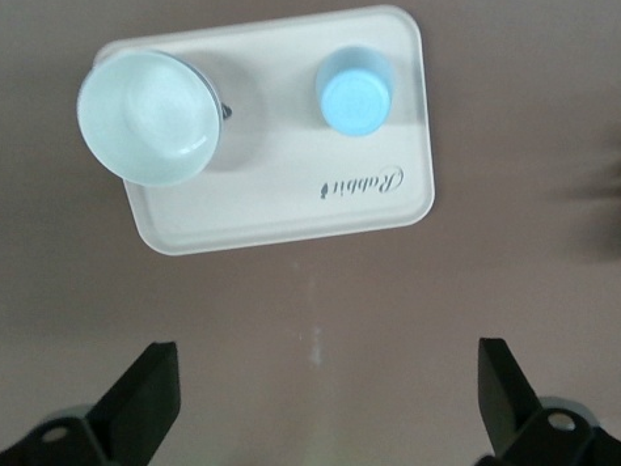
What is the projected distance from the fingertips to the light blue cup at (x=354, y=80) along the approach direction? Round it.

~10 inches

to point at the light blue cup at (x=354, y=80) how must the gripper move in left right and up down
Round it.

right 0 inches and up 4 inches

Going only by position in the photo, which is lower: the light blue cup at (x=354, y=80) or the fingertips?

the fingertips

